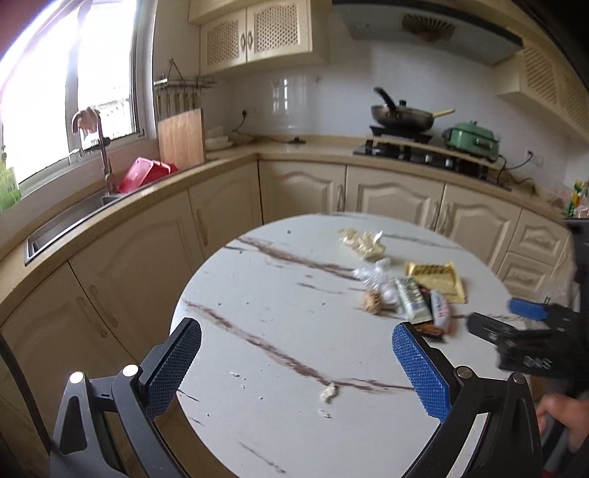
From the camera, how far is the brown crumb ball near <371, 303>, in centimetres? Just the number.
29
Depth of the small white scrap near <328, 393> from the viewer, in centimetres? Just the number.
20
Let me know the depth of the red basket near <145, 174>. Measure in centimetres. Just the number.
79
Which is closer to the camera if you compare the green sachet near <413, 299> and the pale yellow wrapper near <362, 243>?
green sachet
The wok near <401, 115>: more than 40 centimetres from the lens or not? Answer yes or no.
yes
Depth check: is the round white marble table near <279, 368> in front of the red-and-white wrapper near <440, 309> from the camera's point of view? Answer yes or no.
yes
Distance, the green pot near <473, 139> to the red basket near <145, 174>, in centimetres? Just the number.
149
